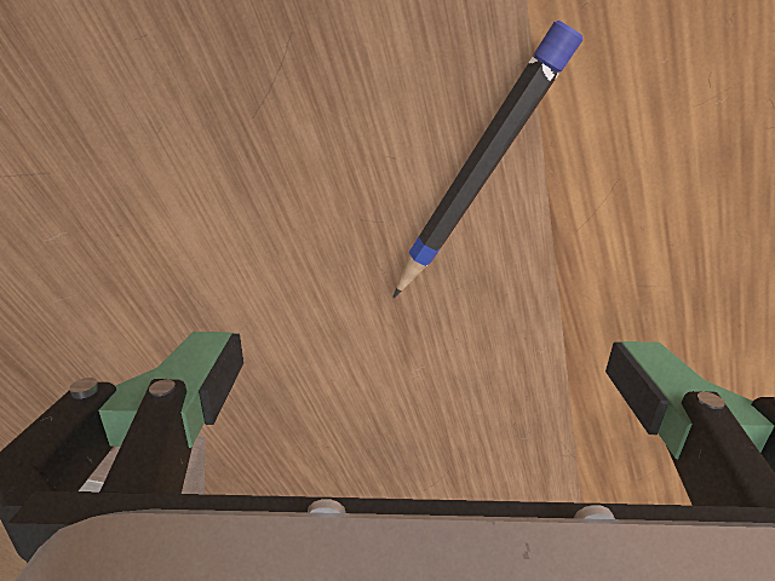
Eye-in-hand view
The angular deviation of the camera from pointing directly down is 36°.
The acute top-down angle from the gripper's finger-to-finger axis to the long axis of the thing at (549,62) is 64°.
